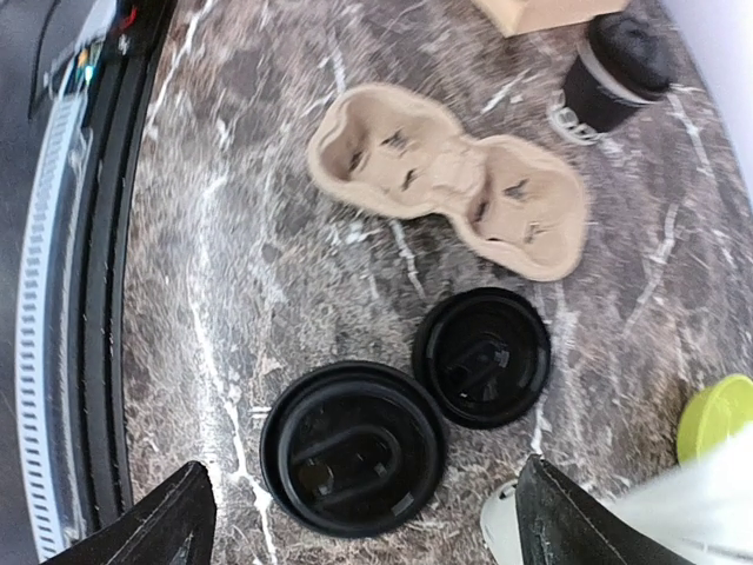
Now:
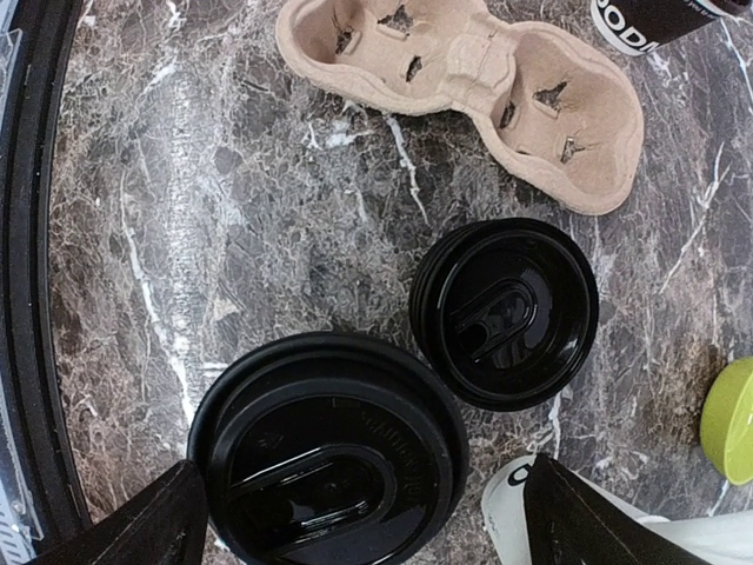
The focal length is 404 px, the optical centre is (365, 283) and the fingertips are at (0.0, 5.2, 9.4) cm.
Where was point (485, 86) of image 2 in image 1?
[459, 192]
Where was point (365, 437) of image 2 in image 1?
[377, 419]
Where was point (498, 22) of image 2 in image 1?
[469, 140]
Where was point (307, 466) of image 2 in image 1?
[342, 442]
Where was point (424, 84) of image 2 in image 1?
[415, 193]
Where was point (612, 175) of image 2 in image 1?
[564, 249]
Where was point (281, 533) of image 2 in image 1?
[323, 490]
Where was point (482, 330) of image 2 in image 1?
[465, 371]
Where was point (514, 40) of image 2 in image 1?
[483, 152]
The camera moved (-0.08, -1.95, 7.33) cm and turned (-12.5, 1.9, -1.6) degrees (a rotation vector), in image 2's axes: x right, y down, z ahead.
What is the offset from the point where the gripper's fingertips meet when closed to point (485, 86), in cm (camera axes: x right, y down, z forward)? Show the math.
In image 1: (459, 192)
Lens distortion: too large to triangulate
Depth ≈ 18.5 cm
Right of the camera ≈ 6.2 cm
Down from the camera ≈ -10.1 cm
Offset = (right, down, depth) - fingertips = (6.2, -10.1, 18.5) - (0.0, 5.2, 9.4) = (6.2, -15.3, 9.1) cm
Is that point where the fingertips would close? no
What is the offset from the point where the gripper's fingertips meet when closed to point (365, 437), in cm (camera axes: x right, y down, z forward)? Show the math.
In image 1: (377, 419)
Lens distortion: small
Corrected for the turn = (377, 419) rotated by (12.5, -1.9, 1.6) degrees = (361, 326)
Shift in y = 326 - 437 = -111 px
Pixels from centre = 326 - 283 = 43 px
Depth = (focal length * move down - pixels from centre * move ahead) / shift = (404 * (-1.95) - 43 * 7.33) / (-111) = (-787.8 - 315.19) / (-111) = -1102.99 / (-111) = 9.9 cm
Right of the camera ≈ 0.0 cm
Down from the camera ≈ 4.0 cm
Offset = (right, down, depth) - fingertips = (0.0, 4.0, 9.9) - (0.0, 5.2, 9.4) = (0.0, -1.2, 0.5) cm
Is that point where the fingertips would close? maybe
